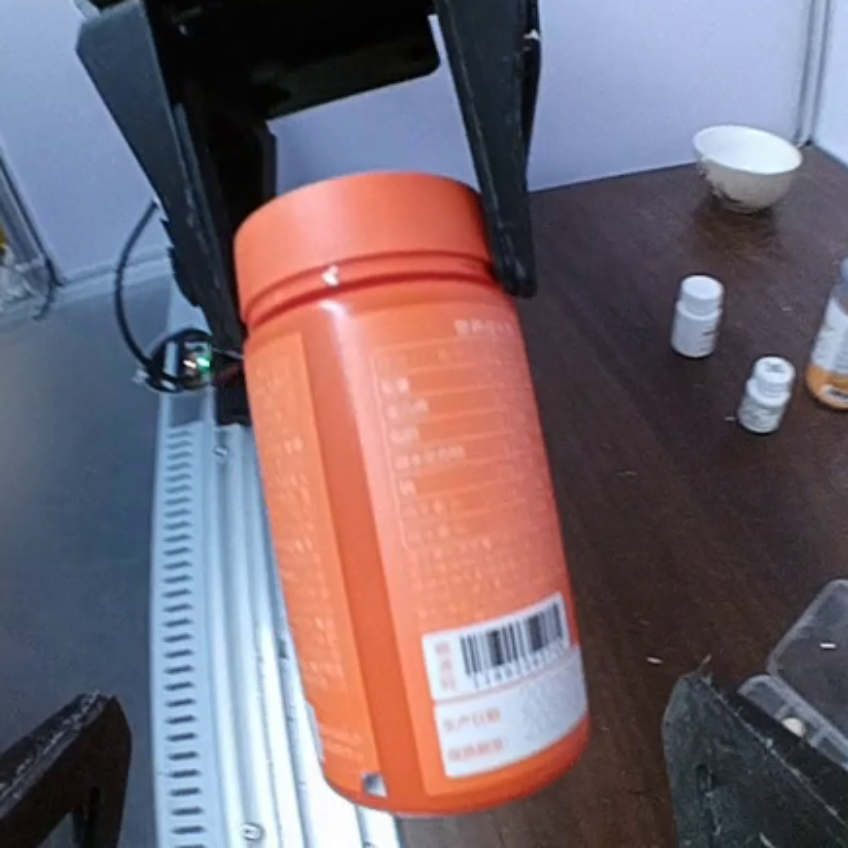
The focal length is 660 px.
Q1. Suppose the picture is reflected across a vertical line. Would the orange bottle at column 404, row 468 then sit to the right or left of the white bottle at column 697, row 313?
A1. right

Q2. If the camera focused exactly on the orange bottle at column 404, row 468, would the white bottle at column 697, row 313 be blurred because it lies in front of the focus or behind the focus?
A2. behind the focus

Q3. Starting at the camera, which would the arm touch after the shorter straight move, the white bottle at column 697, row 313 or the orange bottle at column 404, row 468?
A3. the orange bottle

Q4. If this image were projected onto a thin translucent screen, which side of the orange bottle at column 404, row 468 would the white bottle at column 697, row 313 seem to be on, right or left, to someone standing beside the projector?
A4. right

